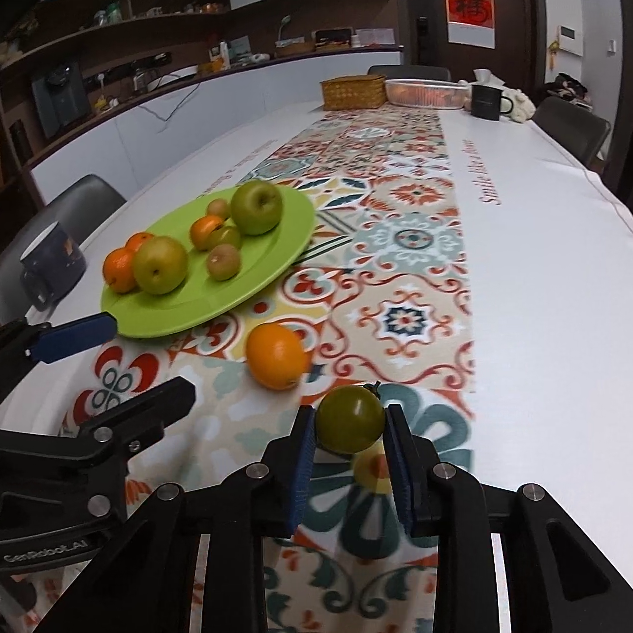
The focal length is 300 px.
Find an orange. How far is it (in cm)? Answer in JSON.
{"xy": [276, 357], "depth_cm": 15.1}
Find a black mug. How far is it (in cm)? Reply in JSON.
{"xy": [486, 102], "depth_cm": 56.5}
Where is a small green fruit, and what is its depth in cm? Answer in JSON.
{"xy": [350, 424], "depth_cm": 10.7}
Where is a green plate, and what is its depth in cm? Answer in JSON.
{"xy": [267, 268], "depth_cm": 21.1}
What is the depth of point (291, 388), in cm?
16.8
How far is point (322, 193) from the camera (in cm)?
32.1
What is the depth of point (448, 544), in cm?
5.4
